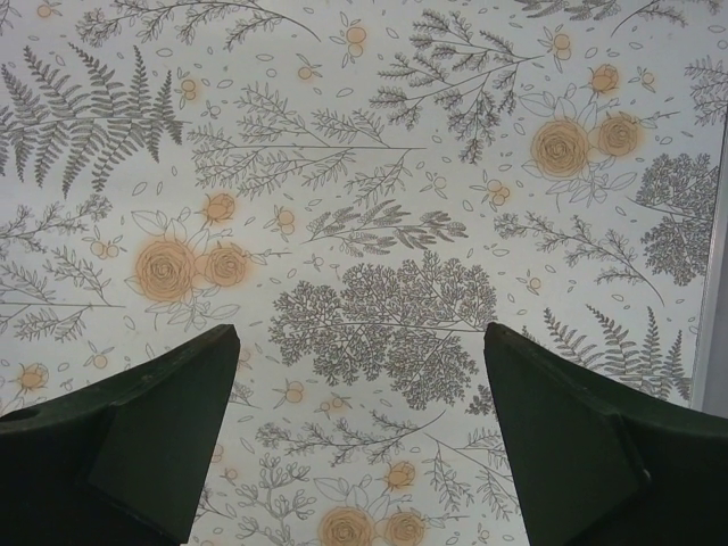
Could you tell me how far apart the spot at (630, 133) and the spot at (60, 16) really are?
About 39.1 centimeters

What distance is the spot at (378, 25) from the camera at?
About 29.7 centimeters

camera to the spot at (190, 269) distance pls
About 30.1 centimeters

